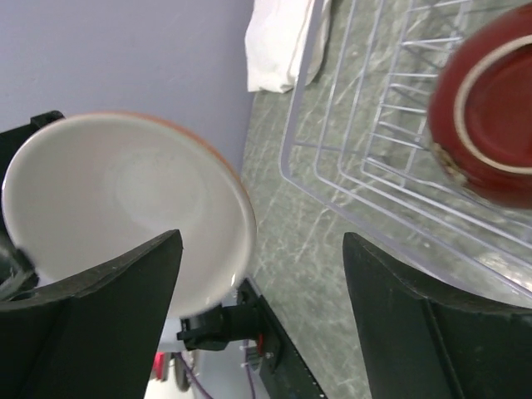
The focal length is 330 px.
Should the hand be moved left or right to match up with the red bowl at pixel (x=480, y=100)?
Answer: I'd say right.
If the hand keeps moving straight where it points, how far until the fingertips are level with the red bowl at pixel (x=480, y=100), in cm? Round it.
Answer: About 5 cm along the axis.
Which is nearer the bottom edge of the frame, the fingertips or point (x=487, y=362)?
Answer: Point (x=487, y=362) is closer to the bottom edge than the fingertips.
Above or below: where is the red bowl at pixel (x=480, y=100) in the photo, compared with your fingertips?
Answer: In the photo, the red bowl at pixel (x=480, y=100) is above the fingertips.
